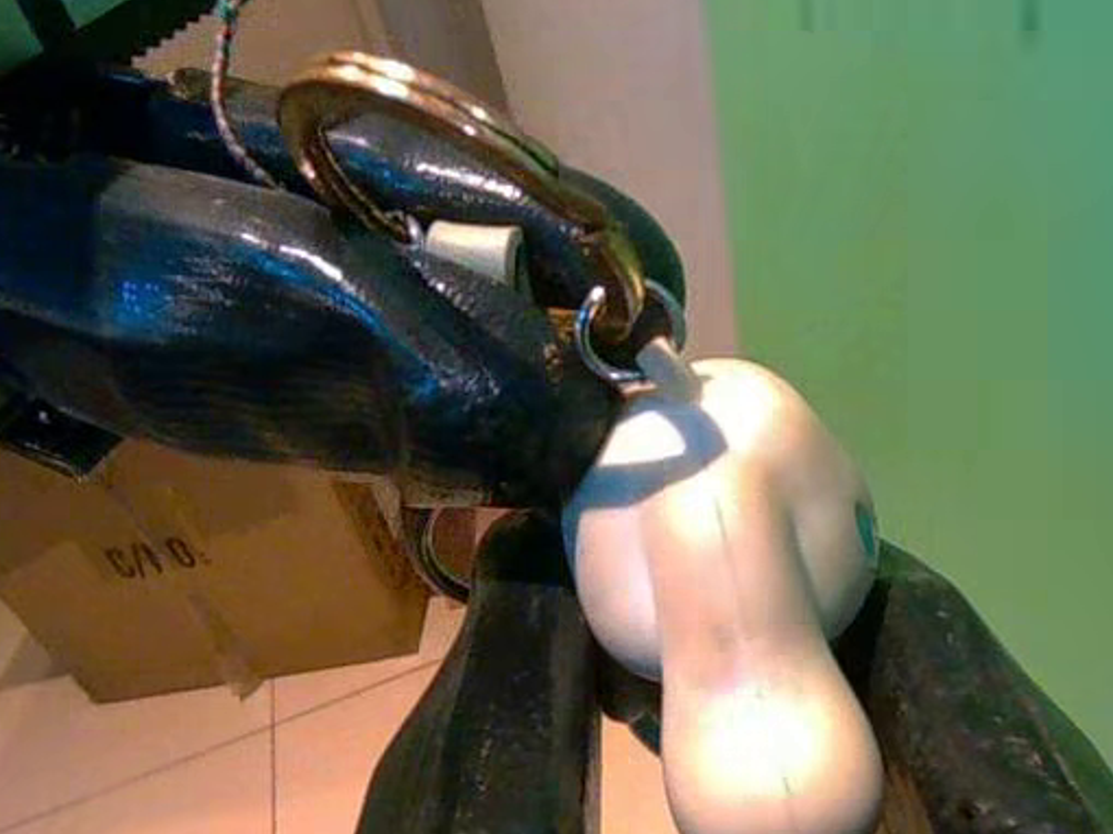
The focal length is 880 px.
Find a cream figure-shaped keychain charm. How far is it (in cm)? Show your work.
Location: (719, 522)
Endpoints: (585, 609), (860, 604)
Size in pixels = √((860 - 585)² + (609 - 604)²) = 275 px
True size ≈ 2.3 cm
Distance from the camera = focal length × true size / size in pixels = 880 × 2.3 / 275 = 7.4 cm
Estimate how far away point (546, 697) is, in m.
0.07
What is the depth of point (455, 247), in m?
0.08
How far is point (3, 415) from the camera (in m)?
0.10
